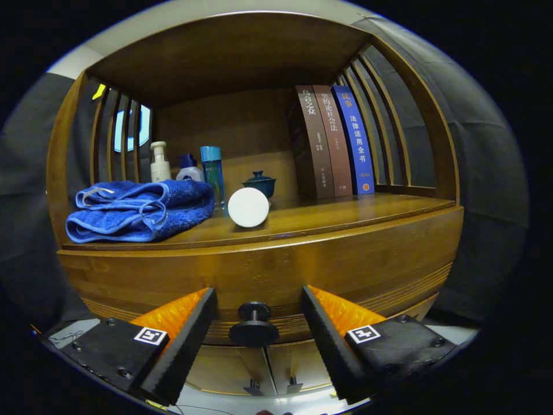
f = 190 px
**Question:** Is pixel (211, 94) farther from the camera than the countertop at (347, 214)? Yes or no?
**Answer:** Yes

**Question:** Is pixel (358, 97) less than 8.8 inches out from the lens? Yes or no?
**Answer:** No

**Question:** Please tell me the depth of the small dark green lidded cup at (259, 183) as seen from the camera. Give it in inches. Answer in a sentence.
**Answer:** It's roughly 14.4 inches from the lens.

